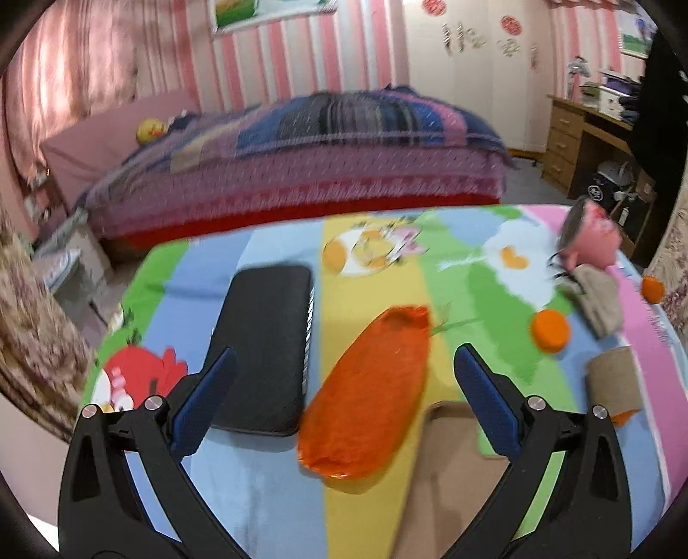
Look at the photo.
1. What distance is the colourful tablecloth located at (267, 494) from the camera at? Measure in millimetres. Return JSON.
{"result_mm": 116}
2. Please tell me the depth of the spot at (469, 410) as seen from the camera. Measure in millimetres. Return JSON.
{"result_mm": 143}
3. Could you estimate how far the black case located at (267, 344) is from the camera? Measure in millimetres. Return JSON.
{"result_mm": 186}
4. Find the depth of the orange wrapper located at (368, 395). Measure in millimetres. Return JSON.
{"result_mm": 153}
